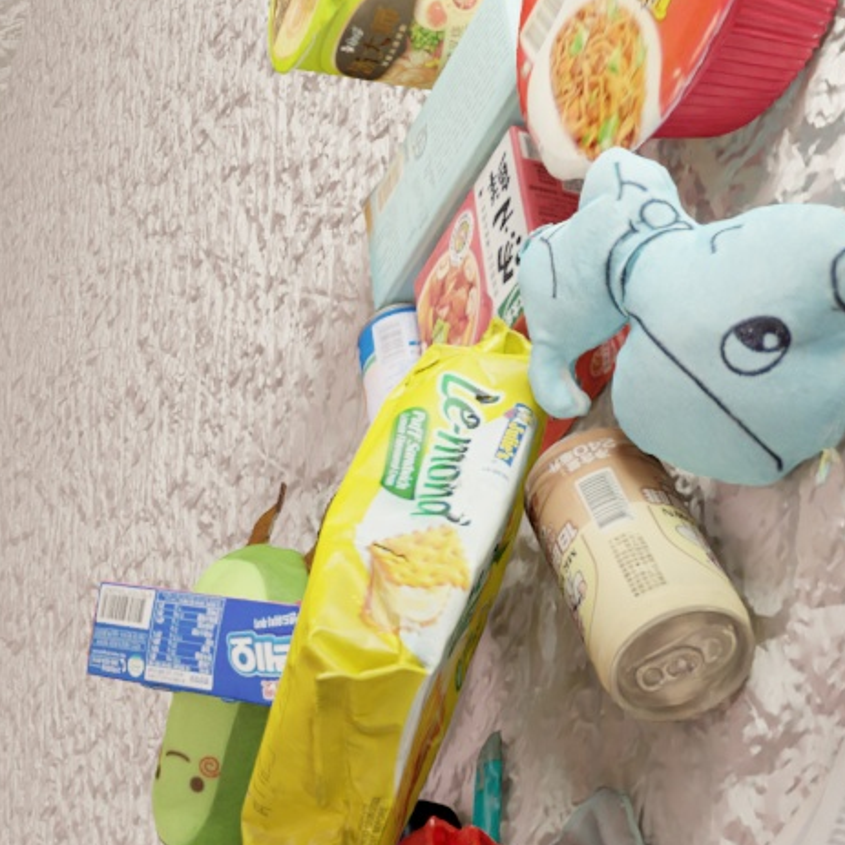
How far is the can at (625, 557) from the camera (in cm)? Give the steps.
Edge pixels: (568, 436), (707, 713)
Actual size ≈ 11.8 cm
Apparent size = √((707 - 568)² + (713 - 436)²) = 310 px
Focal length ≈ 1670 px
Distance from the camera = focal length · actual size / apparent size = 1670 · 11.8 / 310 = 63.6 cm
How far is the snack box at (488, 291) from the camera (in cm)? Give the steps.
Edge pixels: (517, 124), (590, 402)
Actual size ≈ 13.5 cm
Apparent size = √((590 - 517)² + (402 - 124)²) = 287 px
Distance from the camera = focal length · actual size / apparent size = 1670 · 13.5 / 287 = 78.6 cm
